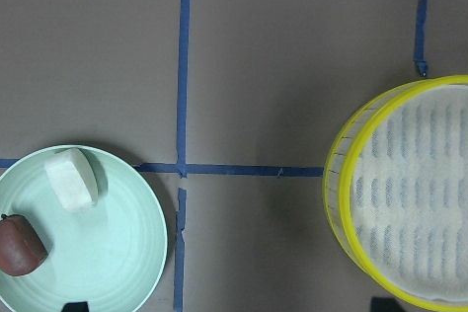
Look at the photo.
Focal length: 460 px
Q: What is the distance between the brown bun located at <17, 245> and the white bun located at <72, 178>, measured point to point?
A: about 9.0 centimetres
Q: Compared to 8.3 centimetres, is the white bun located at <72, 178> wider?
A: no
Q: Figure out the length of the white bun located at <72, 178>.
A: about 6.4 centimetres
